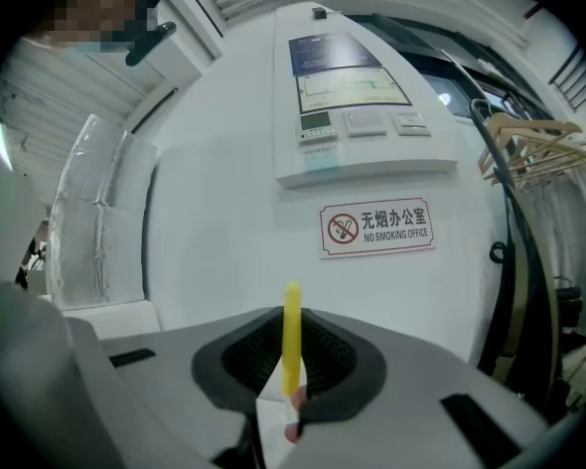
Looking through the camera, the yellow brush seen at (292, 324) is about 9.6 cm away.
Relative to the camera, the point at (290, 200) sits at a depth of 35.3 cm.
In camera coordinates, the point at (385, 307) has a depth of 26.0 cm.
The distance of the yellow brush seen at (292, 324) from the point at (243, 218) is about 32.7 cm.
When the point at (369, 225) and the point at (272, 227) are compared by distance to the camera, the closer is the point at (369, 225).
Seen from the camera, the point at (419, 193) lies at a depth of 27.3 cm.
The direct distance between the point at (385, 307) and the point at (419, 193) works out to 26.3 cm.
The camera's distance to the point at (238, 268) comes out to 36.0 cm.
